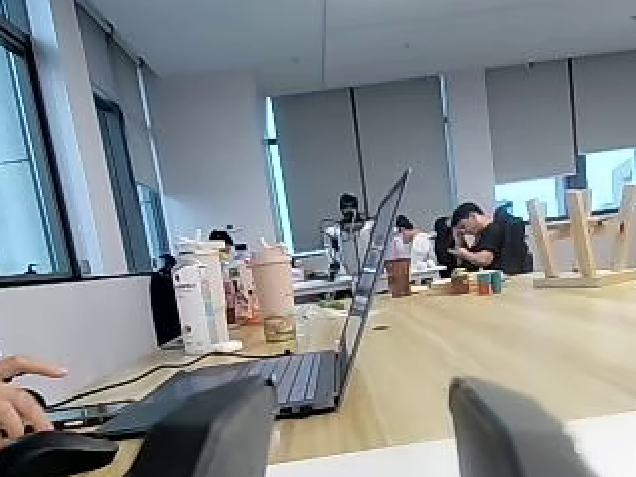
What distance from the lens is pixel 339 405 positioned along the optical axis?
536mm

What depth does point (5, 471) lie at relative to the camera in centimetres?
43.2

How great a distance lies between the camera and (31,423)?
580 mm

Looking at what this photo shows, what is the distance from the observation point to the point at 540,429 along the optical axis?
0.071m

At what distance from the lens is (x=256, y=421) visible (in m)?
0.087

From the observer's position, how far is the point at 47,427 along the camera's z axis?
574 mm
